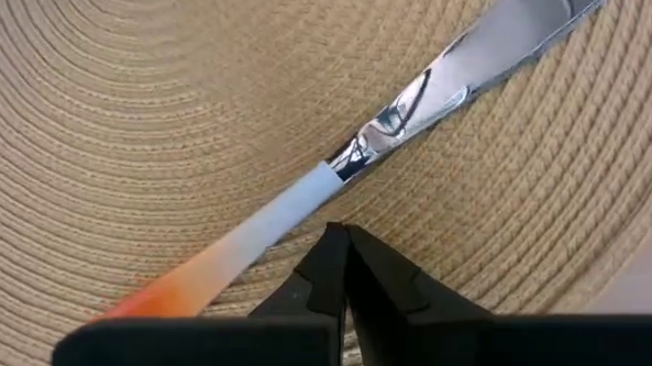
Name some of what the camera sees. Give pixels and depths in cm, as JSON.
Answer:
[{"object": "half-cropped knife", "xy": [406, 104], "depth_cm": 10.0}]

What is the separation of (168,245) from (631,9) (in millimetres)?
148

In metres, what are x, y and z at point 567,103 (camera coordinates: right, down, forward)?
(0.065, -0.021, 0.097)

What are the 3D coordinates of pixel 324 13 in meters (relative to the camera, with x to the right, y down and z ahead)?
(0.000, -0.051, 0.108)

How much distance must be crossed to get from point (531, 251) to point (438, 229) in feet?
0.081

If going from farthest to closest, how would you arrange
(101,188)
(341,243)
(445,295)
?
(101,188)
(341,243)
(445,295)

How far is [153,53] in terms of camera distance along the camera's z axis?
4.46 inches

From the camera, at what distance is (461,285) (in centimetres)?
9.7

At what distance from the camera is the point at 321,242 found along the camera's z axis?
3.61 inches

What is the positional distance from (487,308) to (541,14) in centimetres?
8.1

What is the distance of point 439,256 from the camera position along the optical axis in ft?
0.323

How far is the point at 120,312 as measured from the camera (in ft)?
0.352

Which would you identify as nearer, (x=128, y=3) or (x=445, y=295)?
(x=445, y=295)

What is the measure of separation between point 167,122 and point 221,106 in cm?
1.8

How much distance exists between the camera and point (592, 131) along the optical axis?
9.6 cm

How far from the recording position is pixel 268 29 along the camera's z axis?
10.9 centimetres

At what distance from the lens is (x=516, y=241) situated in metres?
0.096

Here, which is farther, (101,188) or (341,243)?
(101,188)
